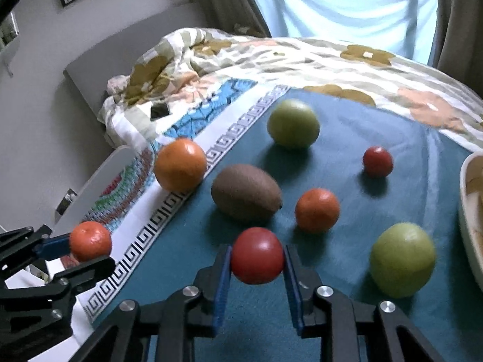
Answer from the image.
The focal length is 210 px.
Operator: If this photo were printed on thin paper and viewed through the back against a light, would the red tomato at (257, 252) appear to the left or right of the orange at (181, 162)?
Robot: left
Operator: Should a claim that the orange at (181, 162) takes up less space than the red tomato at (257, 252) be corrected?
Robot: yes
Operator: Switching this landscape shot to portrait by rotating it 90 degrees to the left, is the orange at (181, 162) below or above the red tomato at (257, 252)?
Robot: below
Operator: If a camera held a short fixed distance away must tile images to capture a whole object, which of the orange at (181, 162) or the red tomato at (257, 252) would need more tiles?
Robot: the orange
Operator: Using a heat-style depth colormap where near is light and far is dark, would the orange at (181, 162) or the red tomato at (257, 252) be the lighter patch? Answer the orange at (181, 162) or the red tomato at (257, 252).
Robot: the red tomato
